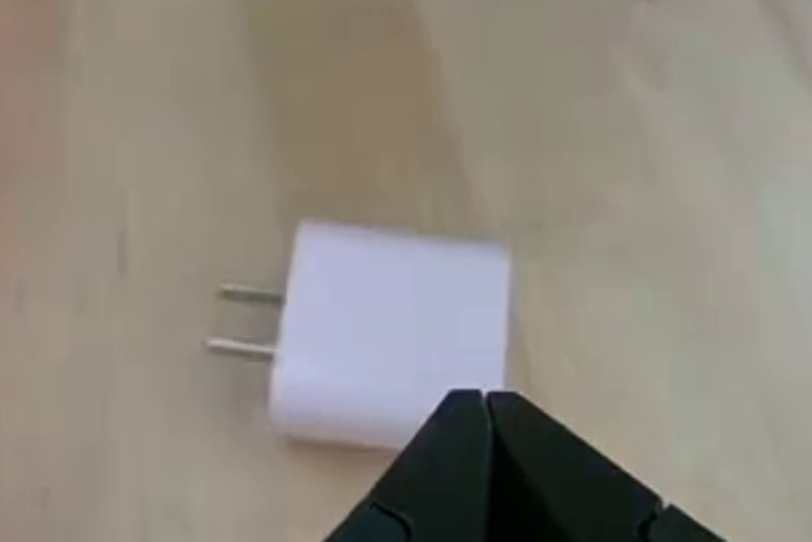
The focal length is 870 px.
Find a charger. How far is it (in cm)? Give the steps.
Pixel: (392, 326)
Edges: (346, 443), (373, 230)
Size in pixels = √((373 - 346)² + (443 - 230)²) = 215 px
True size ≈ 4.2 cm
Depth = focal length · true size / size in pixels = 870 · 4.2 / 215 = 17.0 cm
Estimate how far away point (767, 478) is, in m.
0.179
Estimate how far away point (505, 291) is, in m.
0.168
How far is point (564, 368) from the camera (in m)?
0.188
